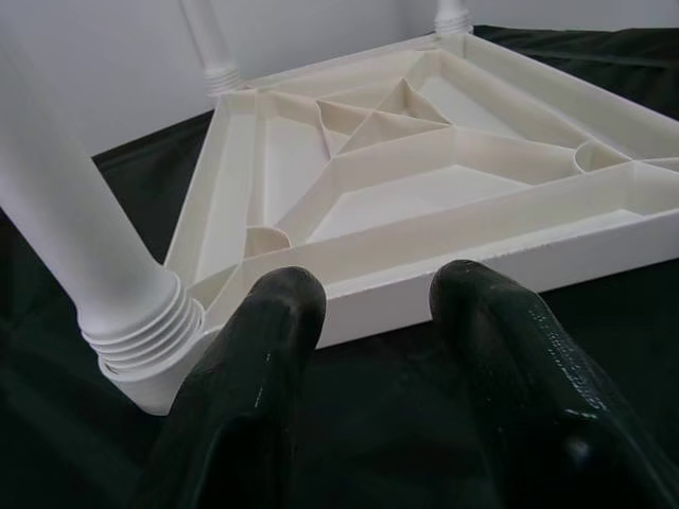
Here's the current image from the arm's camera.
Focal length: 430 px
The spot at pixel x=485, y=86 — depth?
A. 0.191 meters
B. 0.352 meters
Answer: B
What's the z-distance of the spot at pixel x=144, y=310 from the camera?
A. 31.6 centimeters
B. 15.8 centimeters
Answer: B
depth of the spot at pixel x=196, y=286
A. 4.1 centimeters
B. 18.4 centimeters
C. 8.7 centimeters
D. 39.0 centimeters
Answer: B
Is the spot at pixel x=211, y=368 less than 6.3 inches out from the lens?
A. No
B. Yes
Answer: B
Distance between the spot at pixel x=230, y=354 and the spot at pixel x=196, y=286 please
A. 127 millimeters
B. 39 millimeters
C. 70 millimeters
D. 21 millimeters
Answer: A
